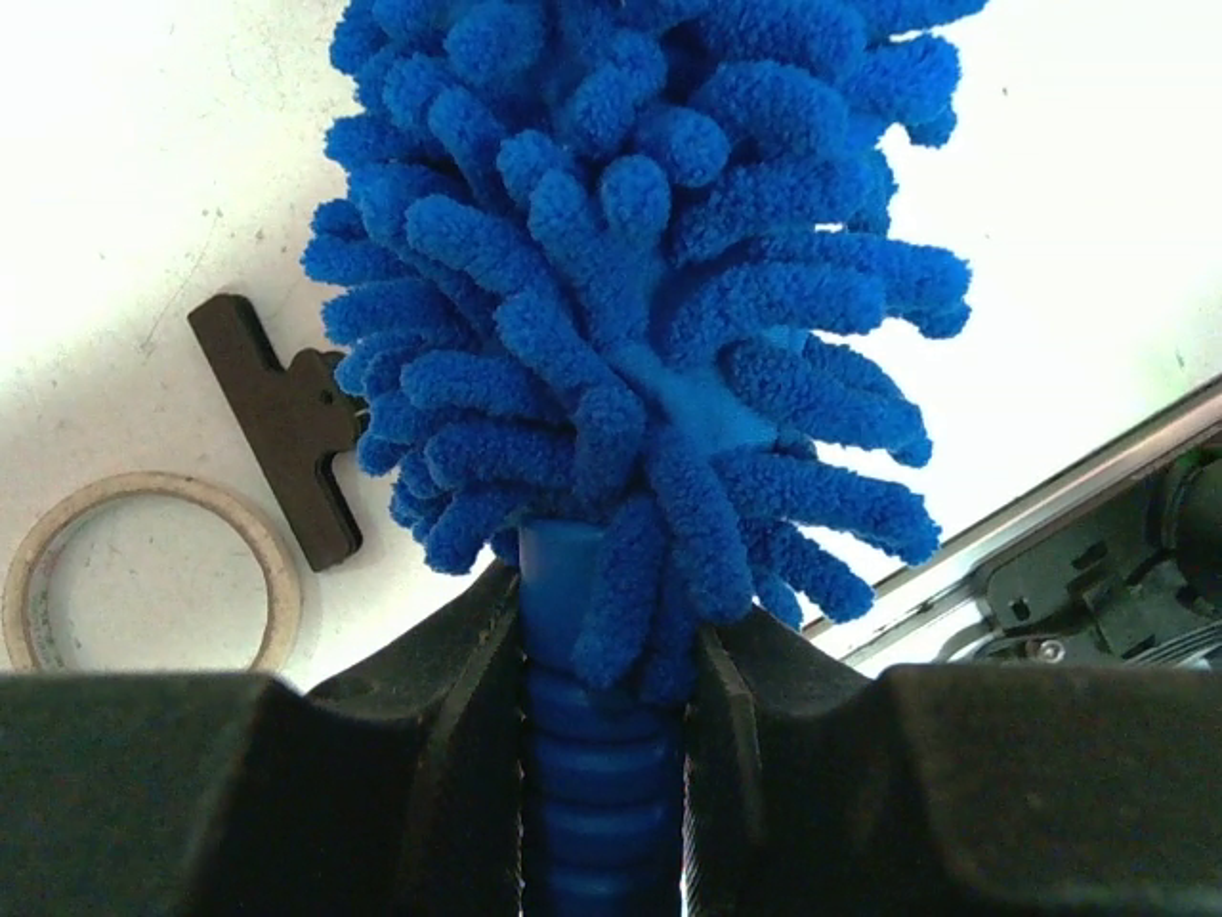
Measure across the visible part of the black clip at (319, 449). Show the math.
True size ≈ 9.1 cm
Edges: (244, 299), (362, 535)
Size in pixels = √((362 − 244)² + (535 − 299)²) = 264 px
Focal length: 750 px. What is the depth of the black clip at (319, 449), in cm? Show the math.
Depth = focal length × true size / size in pixels = 750 × 9.1 / 264 = 25.9 cm
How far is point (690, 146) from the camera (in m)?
0.081
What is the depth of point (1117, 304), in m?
0.298
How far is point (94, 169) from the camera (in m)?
0.260
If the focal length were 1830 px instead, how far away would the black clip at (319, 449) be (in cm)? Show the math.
Depth = focal length × true size / size in pixels = 1830 × 9.1 / 264 = 63.1 cm
